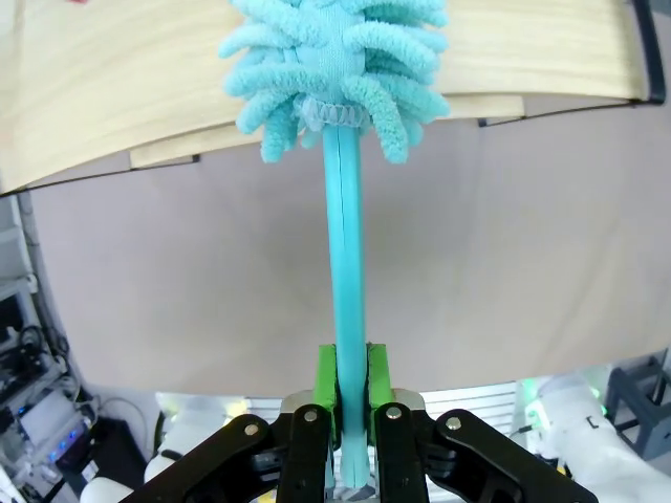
Input: For the log: distance between the surface at column 191, row 103 and the surface at column 643, row 340? (in mm) Format: JSON
Output: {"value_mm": 740}
Input: For the log: distance between the surface at column 560, row 349 and the surface at column 441, row 397? (in mm) Format: JSON
Output: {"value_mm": 291}
Input: For the log: distance between the surface at column 322, row 243 and the surface at column 549, row 25? (in mm) Format: JSON
Output: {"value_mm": 423}
